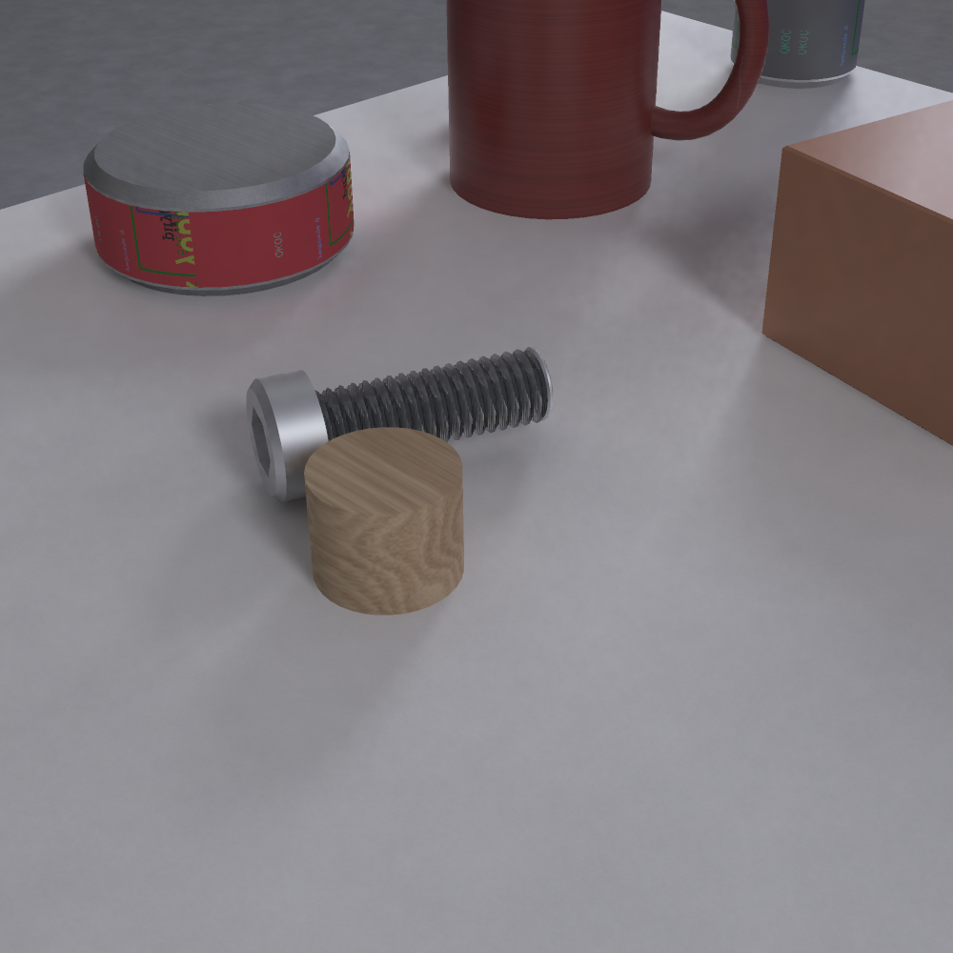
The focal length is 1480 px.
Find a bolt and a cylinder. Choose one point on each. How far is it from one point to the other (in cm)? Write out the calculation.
Bolt: at (391, 404), depth ~ 36.2 cm
Cylinder: at (385, 519), depth ~ 31.5 cm
Offset in the image plane ~ 2.7 cm
Depth offset = 36.2 - 31.5 = 4.7 cm
Straight-line distance = sqrt(offset in the image plane**2 + depth offset**2) = sqrt(2.7**2 + 4.7**2) = 5.4 cm
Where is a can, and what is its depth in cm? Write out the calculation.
Position in the image: (220, 198)
Opposite edges: (90, 209), (351, 189)
Size in the image = sqrt((351 - 90)**2 + (209 - 189)**2) = 262 px
Actual size ~ 8.2 cm
Depth = focal length * actual size / size in the image = 1480 * 8.2 / 262 = 46.3 cm
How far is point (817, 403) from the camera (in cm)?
40.4
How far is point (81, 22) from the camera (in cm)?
369.4
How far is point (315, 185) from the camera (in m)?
0.456
